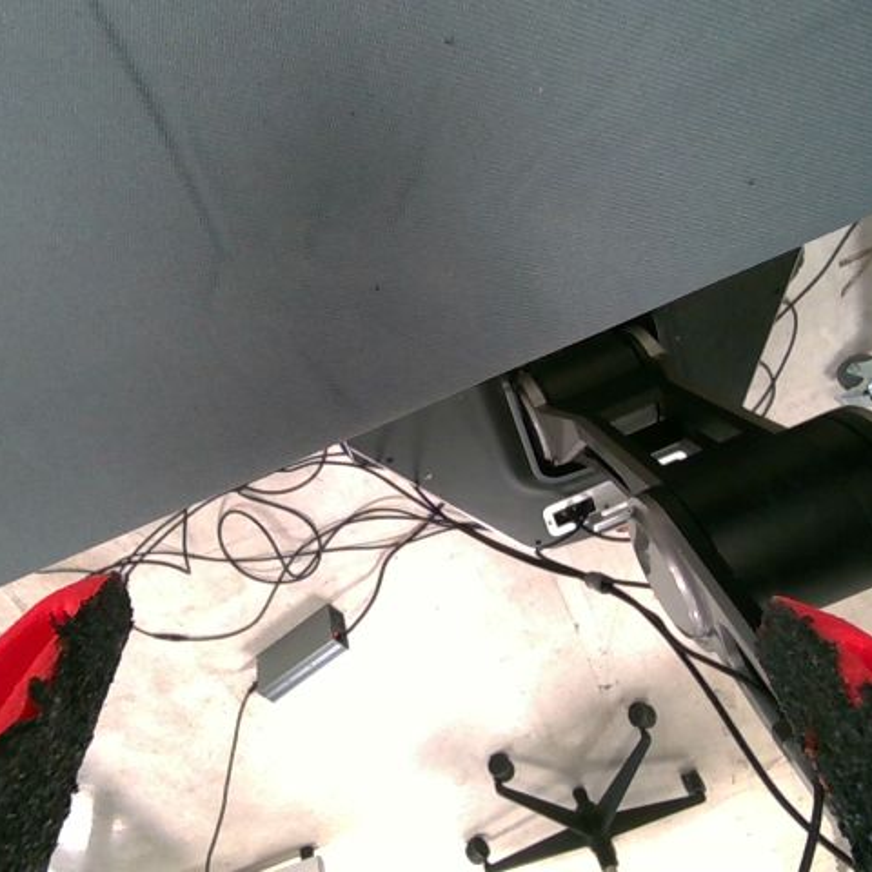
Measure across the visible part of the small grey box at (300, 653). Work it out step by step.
True span: about 9.5 cm
Edge pixels: (287, 634), (314, 671)
Span in the image = sqrt((314 - 287)^2 + (671 - 634)^2) = 46 px
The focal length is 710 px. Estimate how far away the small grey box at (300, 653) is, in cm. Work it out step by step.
Distance = focal length * true span / span in the image = 710 * 9.5 / 46 = 146.6 cm
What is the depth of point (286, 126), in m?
0.170
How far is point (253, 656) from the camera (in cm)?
150.6
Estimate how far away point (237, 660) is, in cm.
150.4
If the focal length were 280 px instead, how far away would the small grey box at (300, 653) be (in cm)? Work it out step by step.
Distance = focal length * true span / span in the image = 280 * 9.5 / 46 = 57.8 cm
